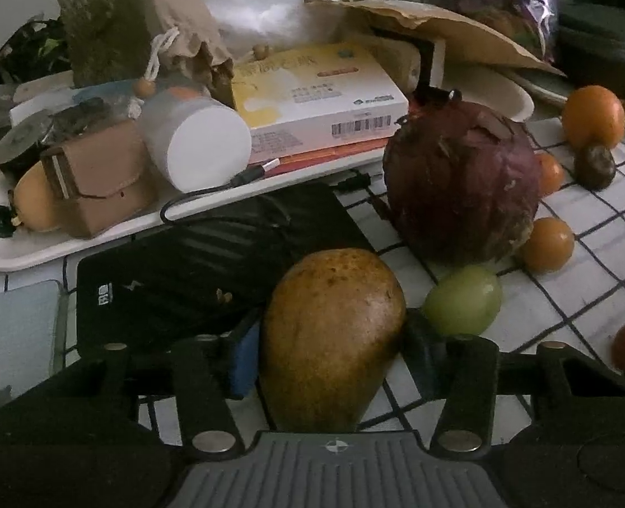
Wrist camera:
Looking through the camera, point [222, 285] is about 7 in away.
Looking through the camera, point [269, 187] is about 9 in away.
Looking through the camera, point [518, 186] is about 6 in away.
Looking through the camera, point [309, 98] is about 10 in away.
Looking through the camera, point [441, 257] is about 7 in away.
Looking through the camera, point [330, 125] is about 10 in away.
